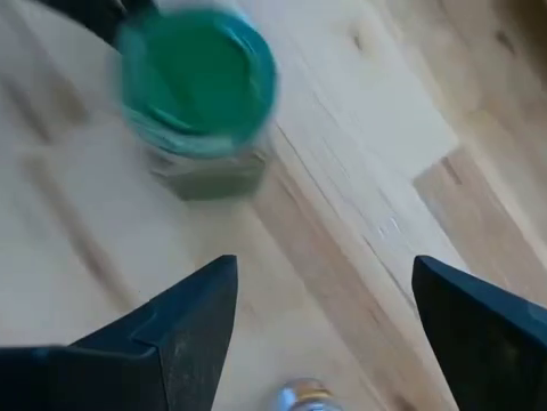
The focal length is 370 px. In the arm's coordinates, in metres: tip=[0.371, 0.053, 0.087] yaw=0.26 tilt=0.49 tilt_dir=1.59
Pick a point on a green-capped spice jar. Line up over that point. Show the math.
Green-capped spice jar: pixel (198, 66)
Going straight down, the gripper lands at: (289, 259)
Offset right in the picture ≈ -0.043 m
Offset up in the picture ≈ 0.069 m
Picture right, in the arm's axes = (cos(yaw), sin(yaw)) = (cos(0.26), sin(0.26)) = (0.966, 0.257)
Picture up, in the arm's axes = (-sin(yaw), cos(yaw)) = (-0.257, 0.966)
Move = offset right × picture right + offset up × picture up = -0.043 × (0.966, 0.257) + 0.069 × (-0.257, 0.966) = (-0.059, 0.056) m
Target = tip + move = (0.371, 0.053) + (-0.059, 0.056) = (0.312, 0.109) m
Length of the move = √((-0.059)² + 0.056²) = 0.081 m
Already lined up (within 0.02 m)? 0.081 ≥ 0.02, so no
